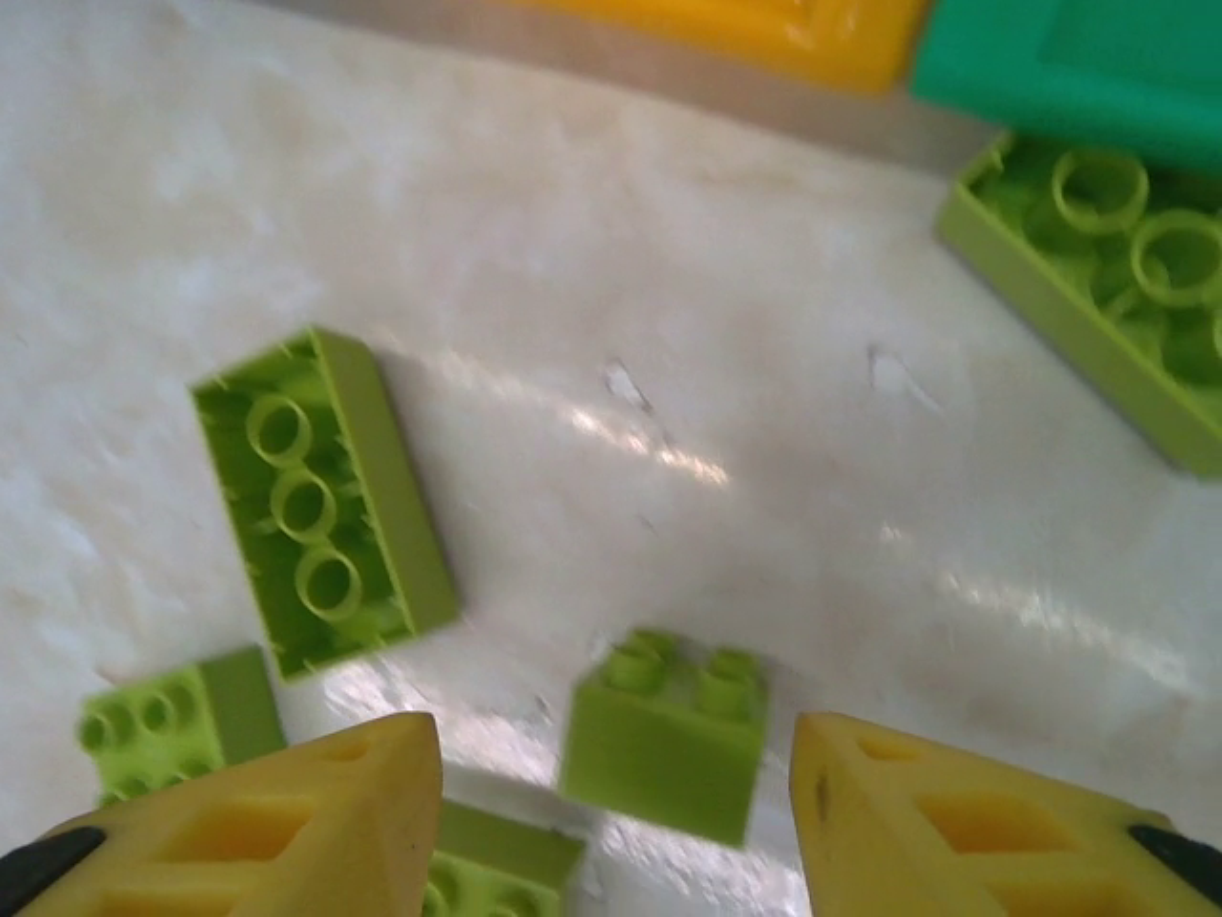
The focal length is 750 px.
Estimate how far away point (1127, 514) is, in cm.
13.1
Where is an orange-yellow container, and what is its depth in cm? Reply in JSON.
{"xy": [842, 42], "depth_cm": 11.1}
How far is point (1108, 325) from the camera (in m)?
0.114
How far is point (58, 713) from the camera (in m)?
0.184
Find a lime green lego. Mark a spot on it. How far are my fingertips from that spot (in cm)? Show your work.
Where the fingertips would meet: at (616, 750), depth ≈ 9.3 cm
Lime green lego: at (346, 564), depth ≈ 14.9 cm
Forward = object depth − fingertip depth = 14.9 − 9.3 = 5.6 cm
Right of the fingertips ≈ -5.3 cm
Down from the fingertips ≈ -1.6 cm
Straight-line distance = √(forward² + right² + down²) = √(5.6² + (-5.3)² + (-1.6)²) = 7.9 cm
